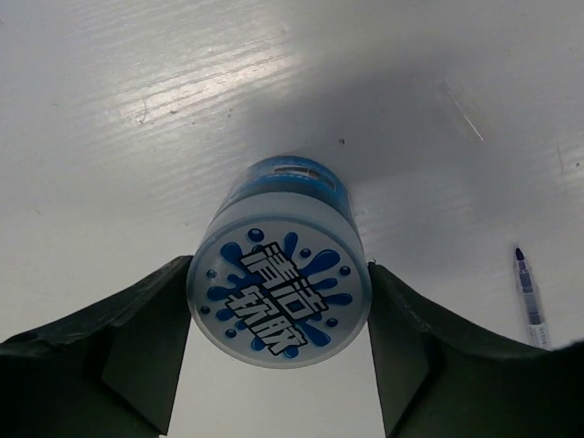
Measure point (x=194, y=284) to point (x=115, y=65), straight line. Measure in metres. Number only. 0.109
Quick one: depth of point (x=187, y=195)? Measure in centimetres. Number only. 19.6
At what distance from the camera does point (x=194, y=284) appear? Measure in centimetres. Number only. 13.1
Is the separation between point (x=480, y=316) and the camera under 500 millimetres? yes
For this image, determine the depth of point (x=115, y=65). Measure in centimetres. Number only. 17.4
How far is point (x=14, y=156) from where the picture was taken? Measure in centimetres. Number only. 19.3
